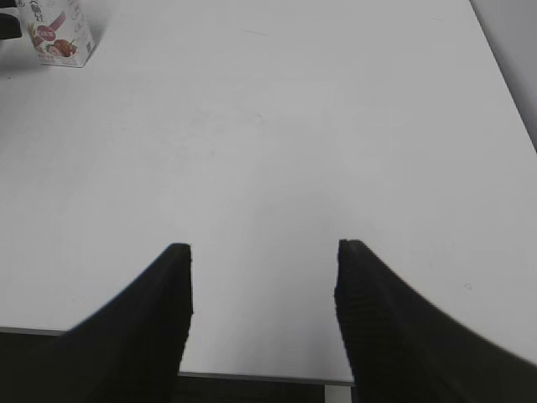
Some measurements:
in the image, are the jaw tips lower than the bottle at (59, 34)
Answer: yes
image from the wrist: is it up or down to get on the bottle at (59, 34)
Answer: up
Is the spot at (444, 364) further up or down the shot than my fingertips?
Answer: down
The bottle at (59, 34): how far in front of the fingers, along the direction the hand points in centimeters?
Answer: 37.8
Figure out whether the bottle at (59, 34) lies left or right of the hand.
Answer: left
